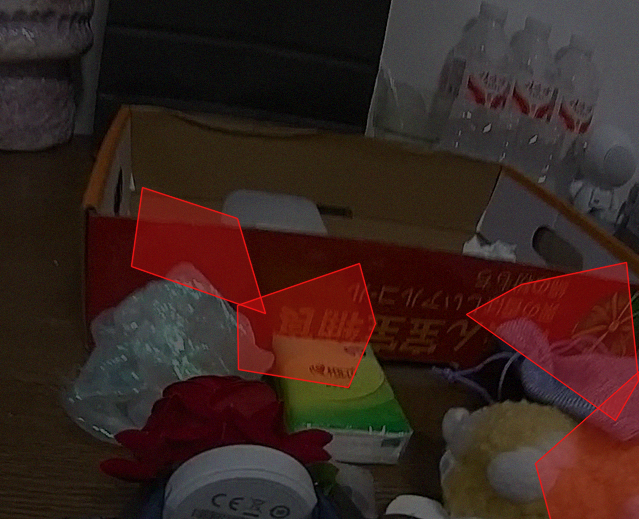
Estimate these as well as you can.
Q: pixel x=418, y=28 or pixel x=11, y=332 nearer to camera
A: pixel x=11, y=332
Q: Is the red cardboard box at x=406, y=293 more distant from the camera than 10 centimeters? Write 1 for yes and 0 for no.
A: 1
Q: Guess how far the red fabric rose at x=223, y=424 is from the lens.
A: roughly 14.5 centimeters
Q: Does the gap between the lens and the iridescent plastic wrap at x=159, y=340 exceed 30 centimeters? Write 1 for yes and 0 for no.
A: 0
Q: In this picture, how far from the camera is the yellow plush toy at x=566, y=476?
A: roughly 18.3 centimeters
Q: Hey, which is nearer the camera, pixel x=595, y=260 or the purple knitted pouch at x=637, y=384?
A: the purple knitted pouch at x=637, y=384
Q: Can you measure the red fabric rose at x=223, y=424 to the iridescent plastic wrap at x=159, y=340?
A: roughly 6.4 centimeters
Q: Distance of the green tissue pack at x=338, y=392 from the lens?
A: roughly 24.5 centimeters
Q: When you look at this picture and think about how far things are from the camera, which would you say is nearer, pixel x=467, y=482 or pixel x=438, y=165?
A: pixel x=467, y=482
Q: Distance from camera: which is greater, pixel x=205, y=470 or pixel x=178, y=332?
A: pixel x=178, y=332
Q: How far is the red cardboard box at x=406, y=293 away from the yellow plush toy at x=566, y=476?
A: roughly 12.1 centimeters
